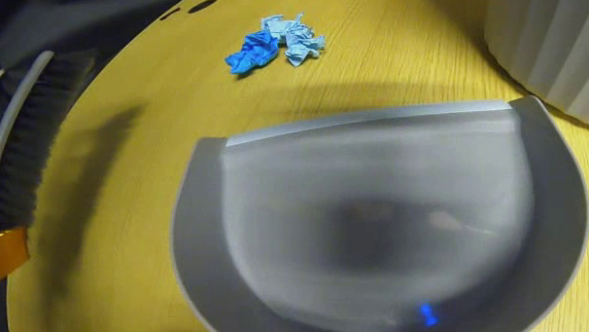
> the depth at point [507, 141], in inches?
The camera is 5.6 inches from point [507, 141].
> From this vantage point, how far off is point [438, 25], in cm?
Around 23.1 centimeters.
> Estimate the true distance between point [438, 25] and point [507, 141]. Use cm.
~15.5 centimeters
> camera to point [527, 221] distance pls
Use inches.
About 4.7 inches from the camera.
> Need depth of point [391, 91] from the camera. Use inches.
It's 7.8 inches away.
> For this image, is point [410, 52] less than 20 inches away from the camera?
yep
